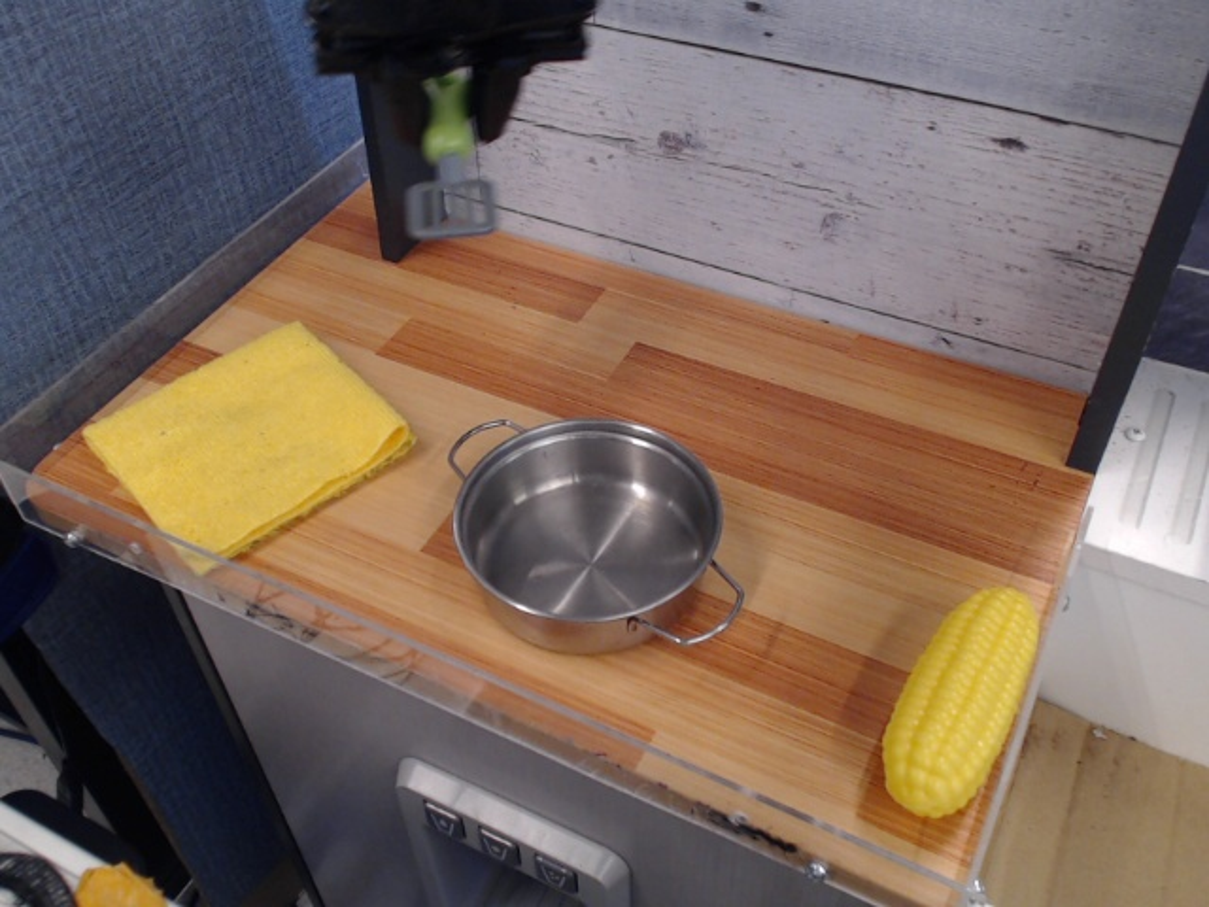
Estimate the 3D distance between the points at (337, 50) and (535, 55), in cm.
7.2
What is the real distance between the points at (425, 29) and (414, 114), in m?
0.045
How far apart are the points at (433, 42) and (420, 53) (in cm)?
1.7
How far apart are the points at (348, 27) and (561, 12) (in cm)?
7.5
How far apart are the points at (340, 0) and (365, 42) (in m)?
0.020
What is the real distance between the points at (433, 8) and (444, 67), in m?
0.041
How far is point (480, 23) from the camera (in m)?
0.397
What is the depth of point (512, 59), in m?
0.418
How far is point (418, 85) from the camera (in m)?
0.419
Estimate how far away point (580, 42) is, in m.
0.429
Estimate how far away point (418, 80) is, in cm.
41.6
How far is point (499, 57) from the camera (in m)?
0.420
